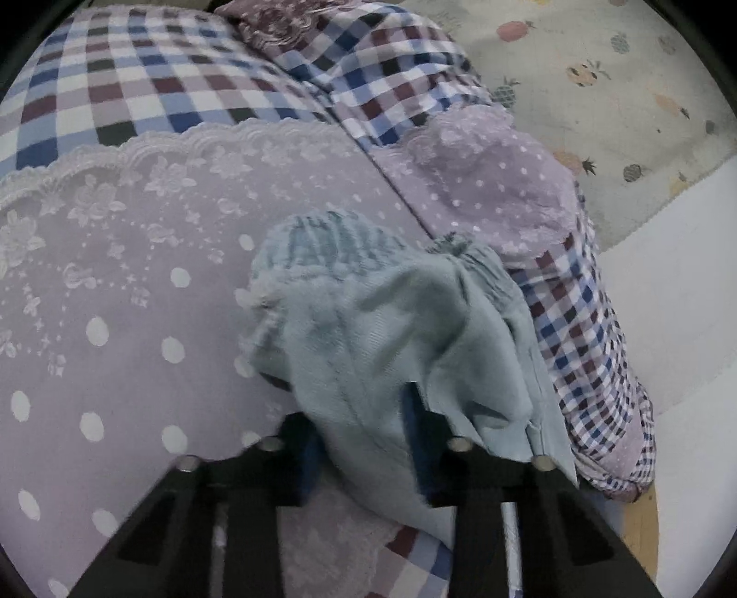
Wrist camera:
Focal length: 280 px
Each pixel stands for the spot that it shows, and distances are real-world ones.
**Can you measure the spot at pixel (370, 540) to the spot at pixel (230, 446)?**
About 8 cm.

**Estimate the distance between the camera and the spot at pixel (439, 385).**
Approximately 13 cm.

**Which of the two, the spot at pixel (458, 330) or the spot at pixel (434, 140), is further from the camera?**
The spot at pixel (434, 140) is the more distant one.

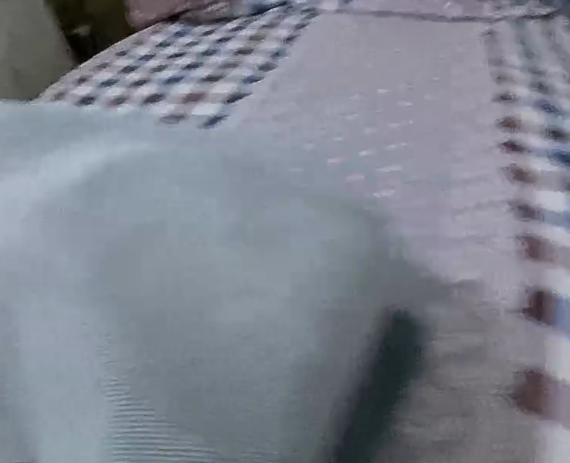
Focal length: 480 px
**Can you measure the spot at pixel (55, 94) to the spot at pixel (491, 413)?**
About 58 cm.

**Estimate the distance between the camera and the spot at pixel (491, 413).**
Approximately 17 cm.

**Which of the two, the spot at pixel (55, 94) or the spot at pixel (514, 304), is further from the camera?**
The spot at pixel (55, 94) is the more distant one.

